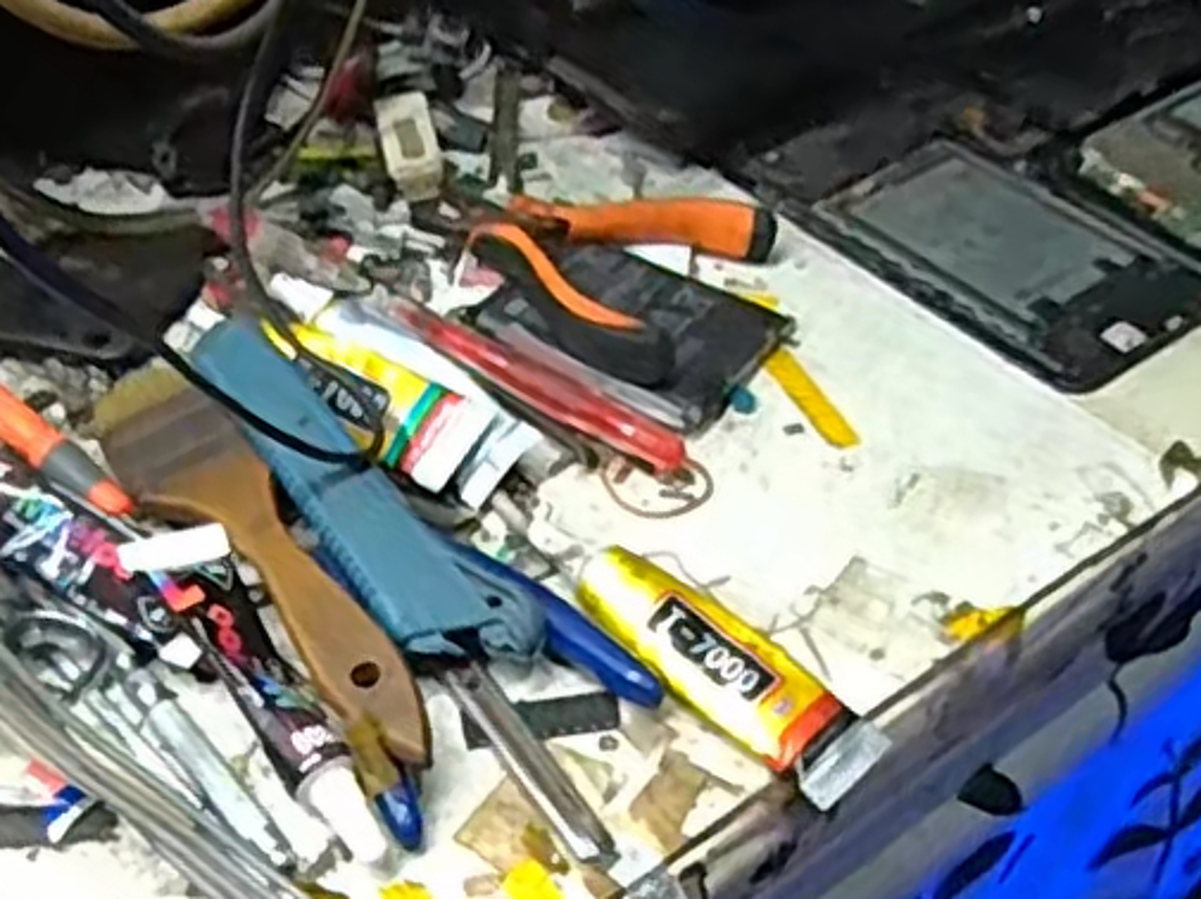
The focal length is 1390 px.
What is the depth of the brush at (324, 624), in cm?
36.9
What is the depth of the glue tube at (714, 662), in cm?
34.6
